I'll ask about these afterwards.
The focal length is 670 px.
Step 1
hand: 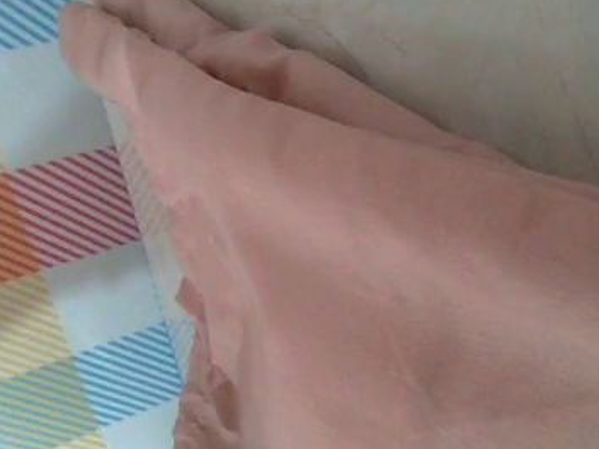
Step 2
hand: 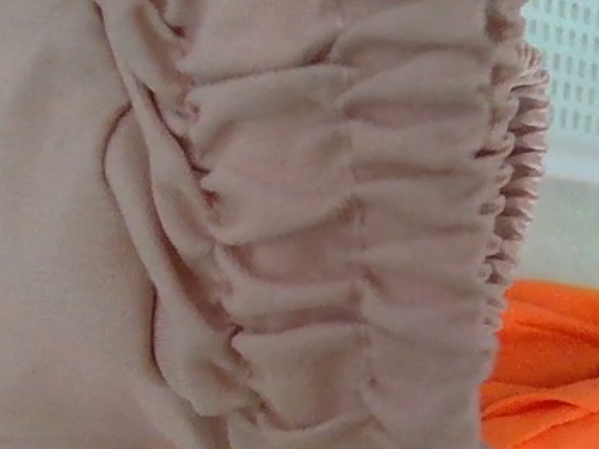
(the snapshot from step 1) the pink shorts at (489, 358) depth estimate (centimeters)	11.3
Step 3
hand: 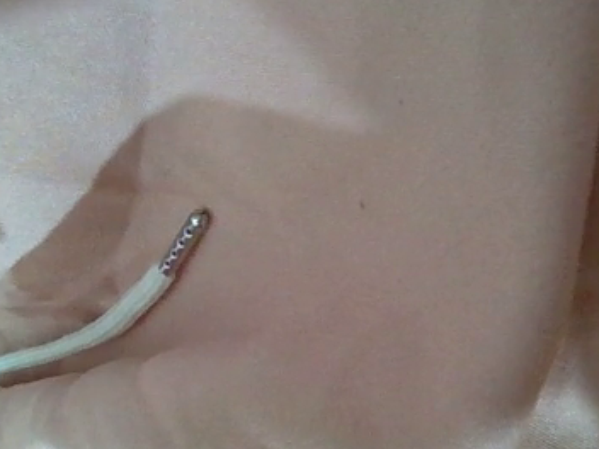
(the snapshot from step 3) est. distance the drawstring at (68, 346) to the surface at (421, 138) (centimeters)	9.1
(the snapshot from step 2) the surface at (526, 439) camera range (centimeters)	28.3
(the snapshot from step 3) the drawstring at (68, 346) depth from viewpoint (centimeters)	14.2
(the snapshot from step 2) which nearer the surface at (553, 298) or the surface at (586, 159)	surface at (586, 159)
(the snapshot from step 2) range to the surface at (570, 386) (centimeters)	30.2
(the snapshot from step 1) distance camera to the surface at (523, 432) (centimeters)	11.1
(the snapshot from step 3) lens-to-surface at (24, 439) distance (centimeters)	13.6
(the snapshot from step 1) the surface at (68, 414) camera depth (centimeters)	62.6
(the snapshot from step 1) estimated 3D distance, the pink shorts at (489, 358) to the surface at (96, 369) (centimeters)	57.1
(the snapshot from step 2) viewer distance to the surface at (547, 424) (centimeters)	28.7
